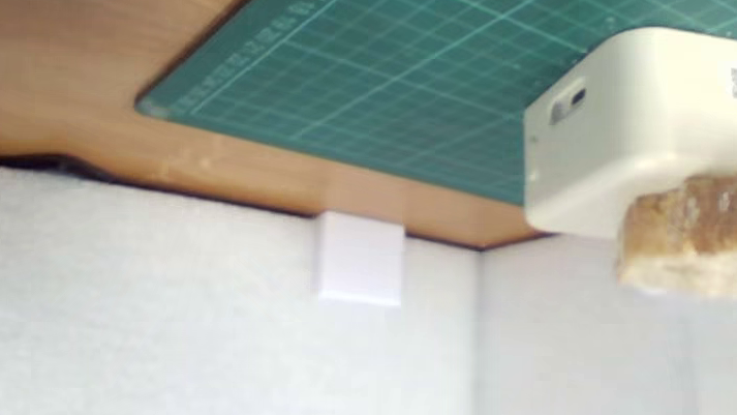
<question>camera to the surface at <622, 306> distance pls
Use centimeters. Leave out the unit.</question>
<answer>57.3</answer>
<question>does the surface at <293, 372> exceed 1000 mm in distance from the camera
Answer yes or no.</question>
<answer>No.</answer>
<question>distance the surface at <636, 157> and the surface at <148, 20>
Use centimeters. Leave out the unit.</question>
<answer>21.3</answer>
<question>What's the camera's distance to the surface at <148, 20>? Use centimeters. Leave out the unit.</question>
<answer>33.3</answer>
